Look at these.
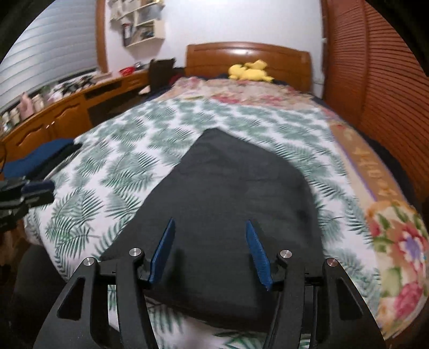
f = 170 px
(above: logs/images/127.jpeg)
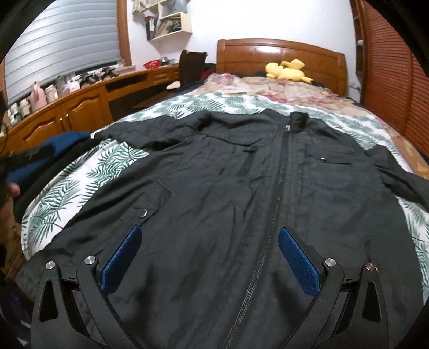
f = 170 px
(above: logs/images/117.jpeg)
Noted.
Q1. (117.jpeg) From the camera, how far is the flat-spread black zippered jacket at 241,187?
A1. 23.3 centimetres

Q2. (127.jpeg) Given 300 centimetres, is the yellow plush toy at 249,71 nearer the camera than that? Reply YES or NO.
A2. YES

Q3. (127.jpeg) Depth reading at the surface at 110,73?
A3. 143.9 centimetres

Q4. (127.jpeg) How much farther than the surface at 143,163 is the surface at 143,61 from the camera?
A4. 135.8 centimetres

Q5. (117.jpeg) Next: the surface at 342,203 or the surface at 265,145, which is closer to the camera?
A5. the surface at 342,203

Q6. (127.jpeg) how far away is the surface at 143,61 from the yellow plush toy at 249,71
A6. 149.8 centimetres

